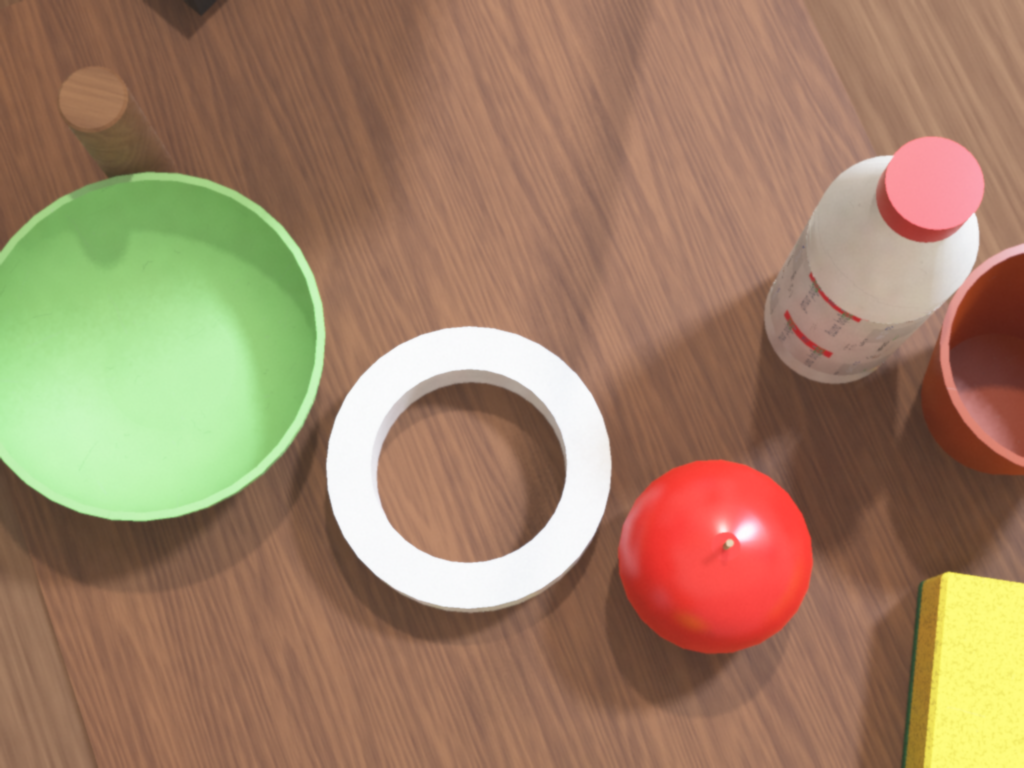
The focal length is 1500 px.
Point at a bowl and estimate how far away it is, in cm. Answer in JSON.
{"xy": [153, 346], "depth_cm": 60.8}
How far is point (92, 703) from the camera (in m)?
0.581
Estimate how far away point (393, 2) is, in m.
0.644
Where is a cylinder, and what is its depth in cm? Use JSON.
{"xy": [111, 124], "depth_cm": 54.8}
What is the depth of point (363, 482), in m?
0.574
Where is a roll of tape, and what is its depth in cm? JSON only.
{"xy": [426, 375], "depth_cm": 58.3}
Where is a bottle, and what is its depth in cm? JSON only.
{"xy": [876, 260], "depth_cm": 48.4}
